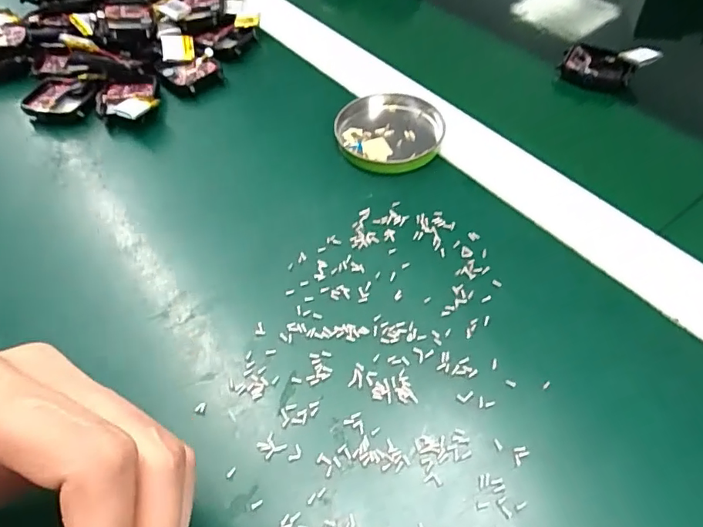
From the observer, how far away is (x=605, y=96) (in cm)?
36.1

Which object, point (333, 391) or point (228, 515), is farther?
point (333, 391)

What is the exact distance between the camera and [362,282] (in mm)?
256

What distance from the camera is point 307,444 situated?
0.210m

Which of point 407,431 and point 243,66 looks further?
point 243,66

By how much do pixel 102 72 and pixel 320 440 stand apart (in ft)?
0.959

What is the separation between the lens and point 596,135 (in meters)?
0.389

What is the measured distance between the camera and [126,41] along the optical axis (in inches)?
14.46

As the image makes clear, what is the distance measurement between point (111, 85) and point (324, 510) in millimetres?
303

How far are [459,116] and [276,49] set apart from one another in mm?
150

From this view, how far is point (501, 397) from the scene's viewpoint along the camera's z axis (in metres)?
0.219

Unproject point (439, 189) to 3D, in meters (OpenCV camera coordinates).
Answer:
(0.050, -0.042, 0.293)

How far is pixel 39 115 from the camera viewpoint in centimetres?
34.0

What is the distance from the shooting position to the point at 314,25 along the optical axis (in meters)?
0.414

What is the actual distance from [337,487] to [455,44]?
4.942ft

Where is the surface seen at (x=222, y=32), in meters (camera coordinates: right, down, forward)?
(-0.096, -0.172, 0.385)

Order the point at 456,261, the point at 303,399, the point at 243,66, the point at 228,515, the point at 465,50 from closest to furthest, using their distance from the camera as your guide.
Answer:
the point at 228,515, the point at 303,399, the point at 456,261, the point at 243,66, the point at 465,50

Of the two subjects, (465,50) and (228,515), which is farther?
(465,50)

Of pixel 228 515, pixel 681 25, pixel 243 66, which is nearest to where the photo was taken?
pixel 228 515

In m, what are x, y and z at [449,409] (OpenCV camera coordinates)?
(0.041, 0.061, 0.216)

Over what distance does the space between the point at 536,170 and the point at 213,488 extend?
0.792ft

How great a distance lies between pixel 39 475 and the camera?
0.124 metres
